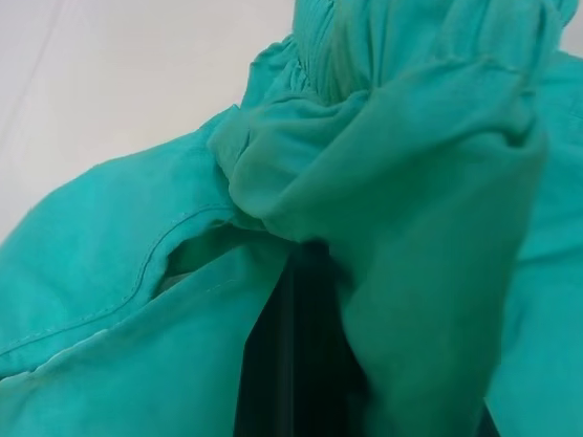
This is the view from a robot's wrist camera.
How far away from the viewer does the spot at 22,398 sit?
11.1cm
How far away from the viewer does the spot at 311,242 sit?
7.5cm
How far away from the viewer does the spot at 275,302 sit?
7.1cm
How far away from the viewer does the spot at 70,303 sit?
11.6cm
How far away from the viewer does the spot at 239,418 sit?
6.0cm
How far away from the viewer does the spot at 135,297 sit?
11.0cm
